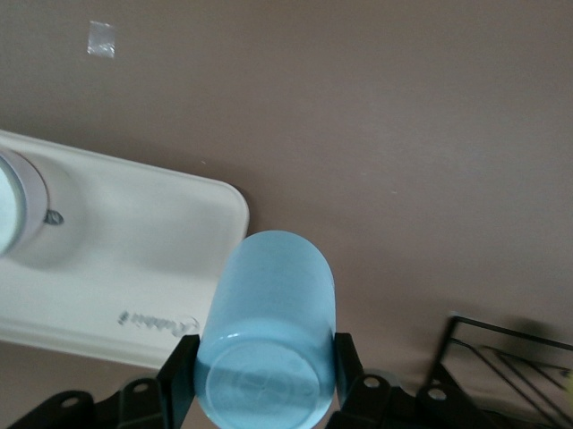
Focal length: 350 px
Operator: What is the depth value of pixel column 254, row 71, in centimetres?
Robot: Roughly 33.6 cm.
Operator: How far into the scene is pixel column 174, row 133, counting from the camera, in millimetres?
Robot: Roughly 345 mm.
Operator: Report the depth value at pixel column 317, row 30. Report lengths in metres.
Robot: Roughly 0.331 m.
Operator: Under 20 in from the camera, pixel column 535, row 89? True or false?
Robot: True.
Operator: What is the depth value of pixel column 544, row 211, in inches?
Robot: Roughly 14.7 in.
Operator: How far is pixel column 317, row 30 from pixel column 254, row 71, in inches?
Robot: Roughly 2.8 in.
